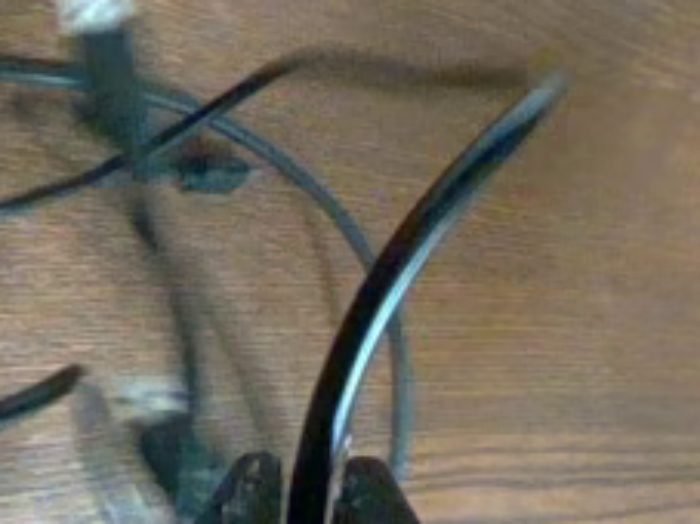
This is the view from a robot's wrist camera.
- point <7, 50> z distance from camera (mm): 207
- farther item, point <149, 278> vs point <612, 303>: point <612, 303>
- point <402, 402> camera distance (mm): 287
- point <149, 47> vs point <664, 368> closest: point <149, 47>
